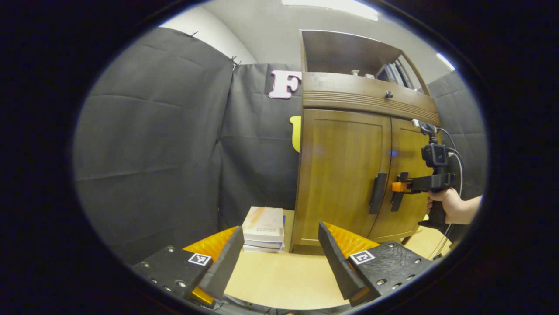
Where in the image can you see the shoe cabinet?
[349,175]

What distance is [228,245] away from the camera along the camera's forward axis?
0.086 metres

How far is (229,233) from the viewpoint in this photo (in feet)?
0.349

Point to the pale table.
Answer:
(280, 279)

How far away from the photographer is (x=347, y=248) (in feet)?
0.243
